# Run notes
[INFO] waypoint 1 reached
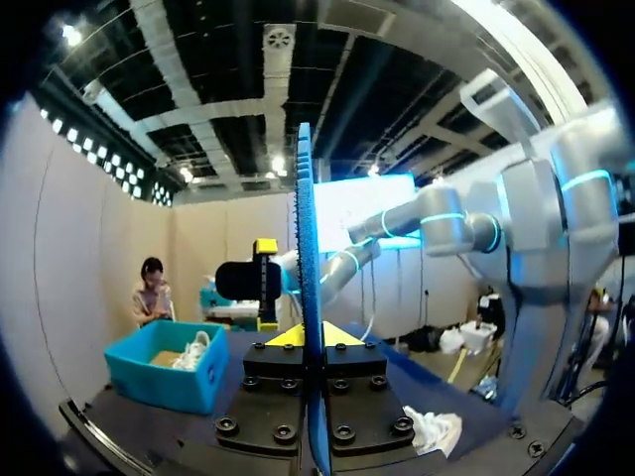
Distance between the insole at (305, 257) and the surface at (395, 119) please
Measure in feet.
Roughly 17.6 ft.
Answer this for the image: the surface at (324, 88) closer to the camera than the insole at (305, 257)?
No.
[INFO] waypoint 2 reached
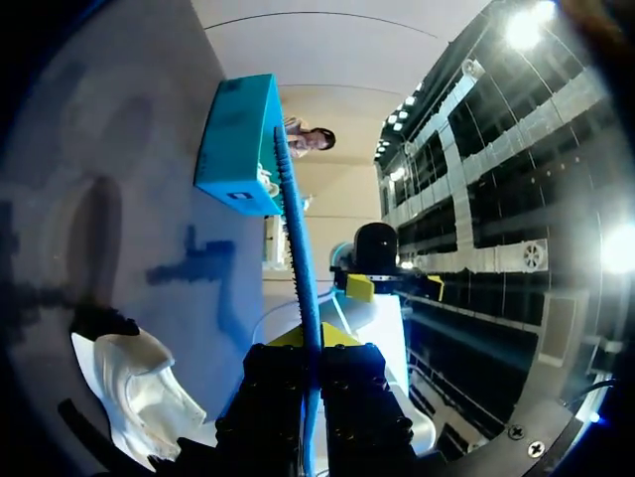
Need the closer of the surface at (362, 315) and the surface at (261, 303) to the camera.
The surface at (362, 315).
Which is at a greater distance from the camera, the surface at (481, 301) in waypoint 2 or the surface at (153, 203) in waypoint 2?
The surface at (481, 301) in waypoint 2.
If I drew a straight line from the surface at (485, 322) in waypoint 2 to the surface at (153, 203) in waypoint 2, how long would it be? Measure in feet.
Roughly 16.2 ft.
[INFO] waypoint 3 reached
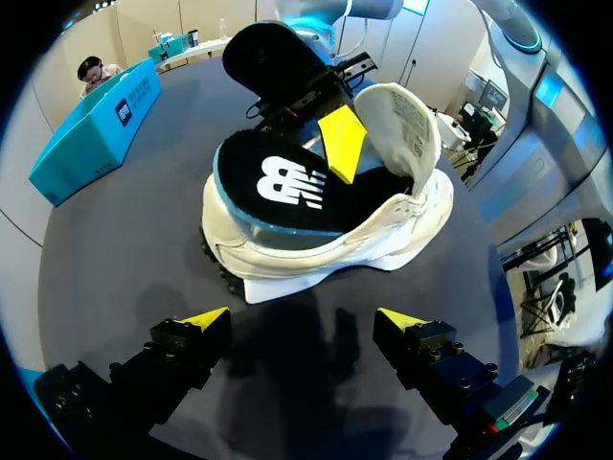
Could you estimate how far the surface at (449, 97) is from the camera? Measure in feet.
Roughly 5.3 ft.
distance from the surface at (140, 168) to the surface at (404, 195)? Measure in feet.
Roughly 1.3 ft.
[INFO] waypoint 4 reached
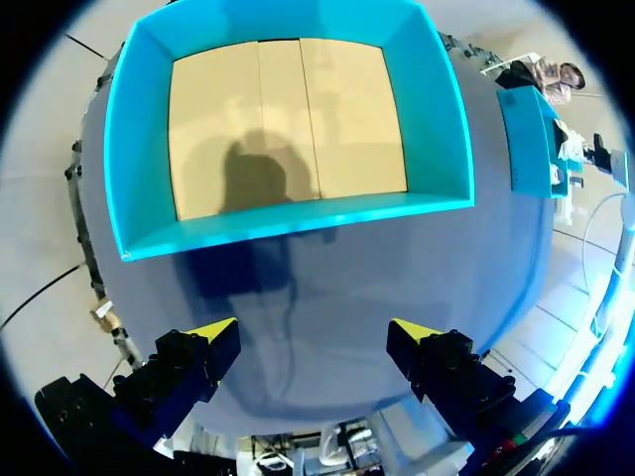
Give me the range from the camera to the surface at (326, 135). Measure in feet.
Roughly 0.9 ft.
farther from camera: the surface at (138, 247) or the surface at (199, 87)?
The surface at (199, 87).
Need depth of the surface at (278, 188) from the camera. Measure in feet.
Roughly 0.9 ft.
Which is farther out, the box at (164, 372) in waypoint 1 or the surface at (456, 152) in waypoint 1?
The surface at (456, 152) in waypoint 1.
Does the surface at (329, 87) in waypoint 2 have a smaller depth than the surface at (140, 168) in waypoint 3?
No.
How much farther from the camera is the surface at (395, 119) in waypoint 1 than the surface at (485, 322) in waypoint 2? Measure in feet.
3.7 ft.
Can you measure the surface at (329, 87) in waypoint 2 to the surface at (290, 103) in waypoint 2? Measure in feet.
Roughly 1.5 ft.
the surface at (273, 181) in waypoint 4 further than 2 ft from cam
No.
